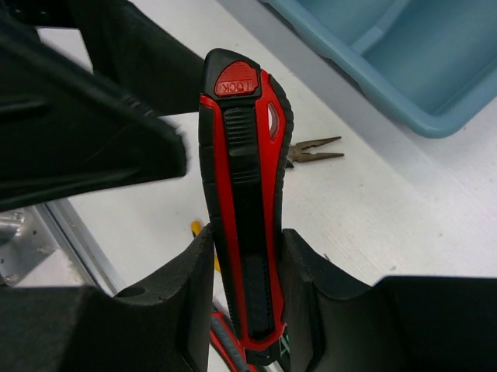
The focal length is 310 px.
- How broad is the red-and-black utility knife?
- 3.2 centimeters.
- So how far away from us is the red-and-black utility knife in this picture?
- 12.7 centimeters.
